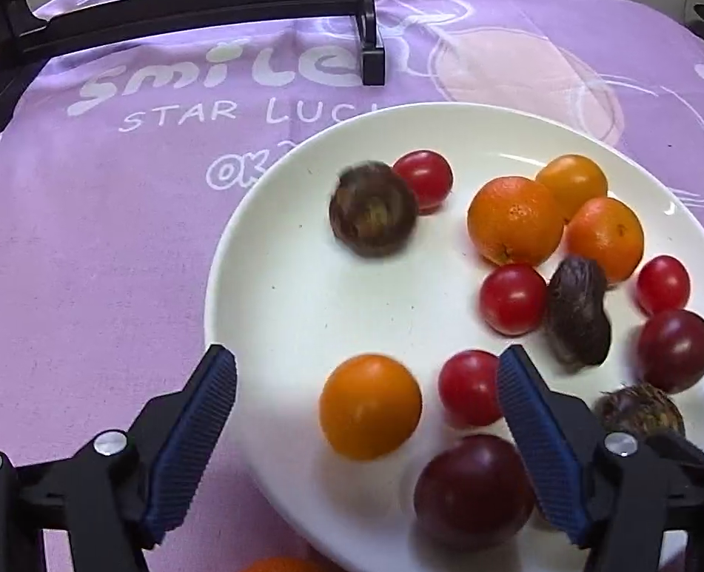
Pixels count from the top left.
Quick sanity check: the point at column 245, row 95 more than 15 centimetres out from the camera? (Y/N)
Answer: Y.
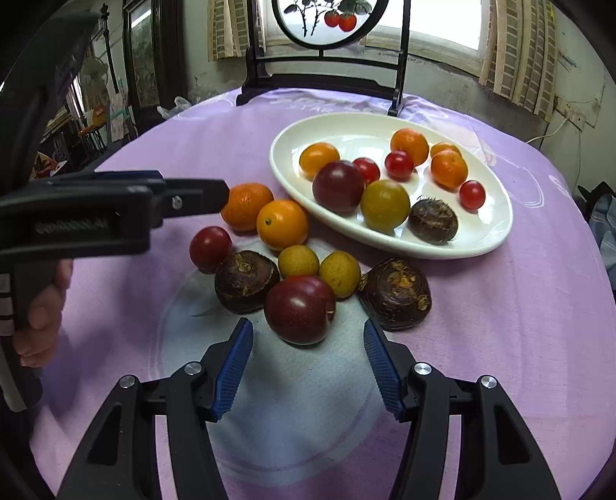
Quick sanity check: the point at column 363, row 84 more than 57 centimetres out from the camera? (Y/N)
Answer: N.
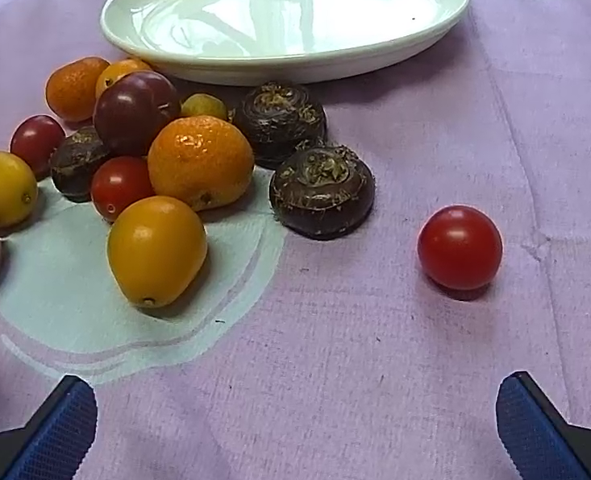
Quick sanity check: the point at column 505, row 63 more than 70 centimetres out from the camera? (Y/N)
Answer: N.
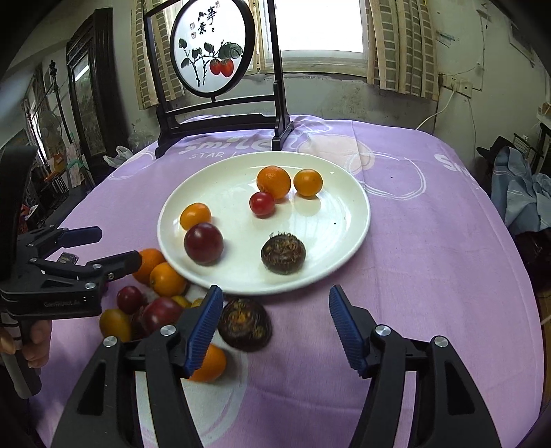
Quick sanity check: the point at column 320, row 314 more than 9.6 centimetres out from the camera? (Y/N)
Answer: Y.
